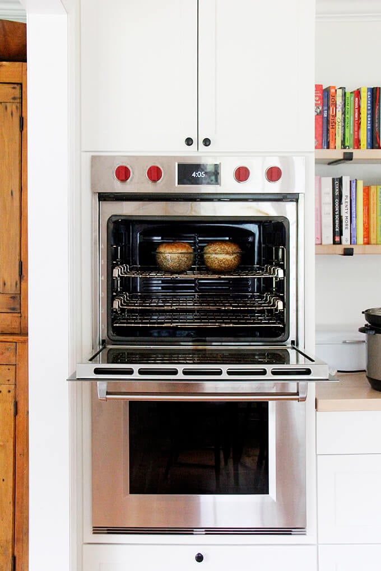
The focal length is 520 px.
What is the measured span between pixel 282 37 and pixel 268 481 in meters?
1.36

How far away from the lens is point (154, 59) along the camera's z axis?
62.9 inches

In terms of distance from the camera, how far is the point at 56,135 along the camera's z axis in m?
1.49

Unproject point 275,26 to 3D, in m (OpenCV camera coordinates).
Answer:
(0.26, -0.79, 1.59)

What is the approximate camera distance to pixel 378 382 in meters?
1.69

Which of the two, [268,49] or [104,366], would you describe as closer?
[104,366]

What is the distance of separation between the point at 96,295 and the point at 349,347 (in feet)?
3.64

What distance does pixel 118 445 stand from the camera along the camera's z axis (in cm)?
161

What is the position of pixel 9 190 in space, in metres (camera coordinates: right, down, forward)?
(-0.56, -0.30, 1.62)

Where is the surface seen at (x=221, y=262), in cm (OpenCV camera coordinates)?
(10, -7, 165)

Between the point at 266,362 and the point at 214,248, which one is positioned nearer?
the point at 266,362

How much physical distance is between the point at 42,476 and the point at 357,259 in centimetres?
152

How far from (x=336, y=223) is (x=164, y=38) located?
3.10 ft

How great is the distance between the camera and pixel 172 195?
162 cm

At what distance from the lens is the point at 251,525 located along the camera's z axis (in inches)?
62.7

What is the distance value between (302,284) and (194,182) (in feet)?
1.52

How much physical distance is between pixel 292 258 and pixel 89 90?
0.81 m

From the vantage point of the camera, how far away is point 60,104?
148 cm

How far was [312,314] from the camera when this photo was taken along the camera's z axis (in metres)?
1.64

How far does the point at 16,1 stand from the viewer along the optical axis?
7.04ft
